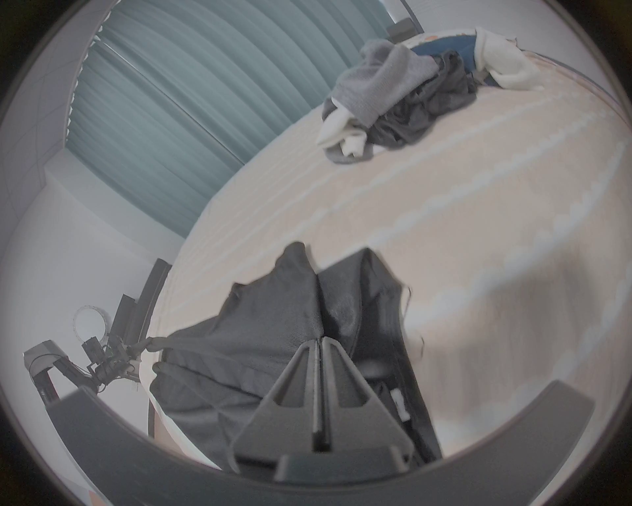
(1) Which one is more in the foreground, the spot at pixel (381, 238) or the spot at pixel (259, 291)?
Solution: the spot at pixel (381, 238)
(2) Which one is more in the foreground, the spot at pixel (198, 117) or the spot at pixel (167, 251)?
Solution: the spot at pixel (198, 117)
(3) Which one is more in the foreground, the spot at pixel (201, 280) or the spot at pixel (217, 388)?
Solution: the spot at pixel (217, 388)
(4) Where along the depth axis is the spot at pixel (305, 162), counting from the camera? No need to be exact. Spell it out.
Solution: thirty-six centimetres
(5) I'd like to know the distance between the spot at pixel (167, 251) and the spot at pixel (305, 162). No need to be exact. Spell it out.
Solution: two hundred fifty-six centimetres
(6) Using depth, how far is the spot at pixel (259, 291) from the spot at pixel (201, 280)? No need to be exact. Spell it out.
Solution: thirty centimetres
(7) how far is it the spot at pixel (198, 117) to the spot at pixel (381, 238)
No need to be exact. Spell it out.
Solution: one hundred seventy-six centimetres
